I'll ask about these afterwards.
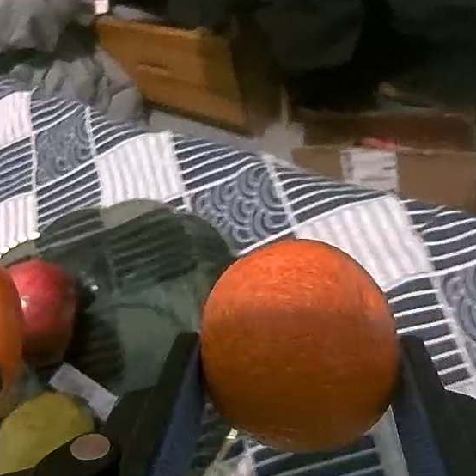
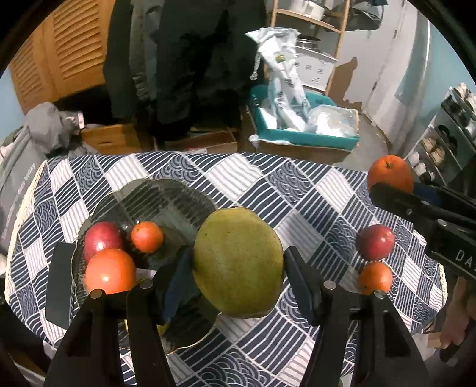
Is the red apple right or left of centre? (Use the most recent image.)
right

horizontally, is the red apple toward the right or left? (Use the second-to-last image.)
left

